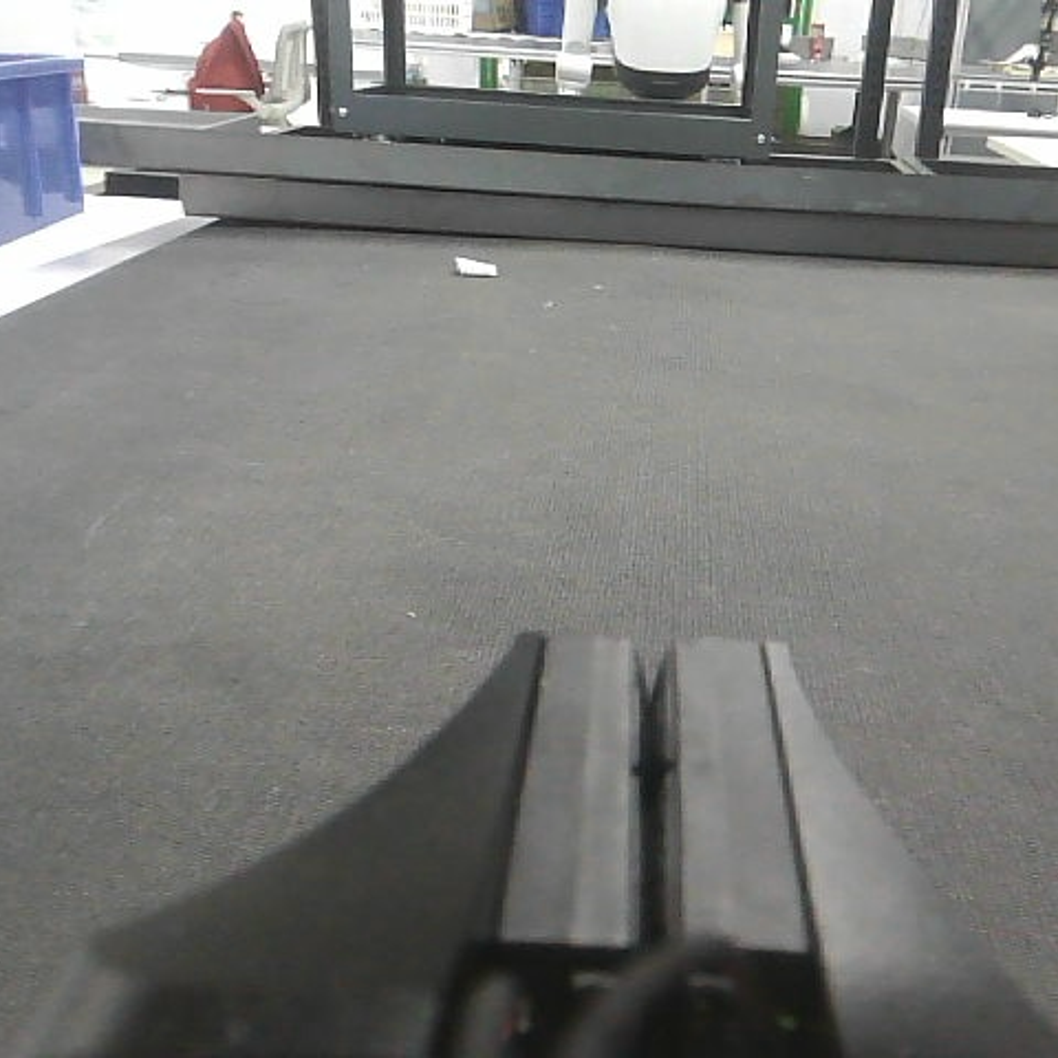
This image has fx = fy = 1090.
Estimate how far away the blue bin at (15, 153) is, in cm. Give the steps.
True size ~ 14.4 cm
Endpoints: (15, 56), (15, 239)
Size in pixels = 239 - 56 = 183 px
Distance = focal length * true size / size in pixels = 1090 * 14.4 / 183 = 85.8 cm
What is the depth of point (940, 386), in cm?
68.1
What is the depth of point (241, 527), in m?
0.451
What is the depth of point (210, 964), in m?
0.062
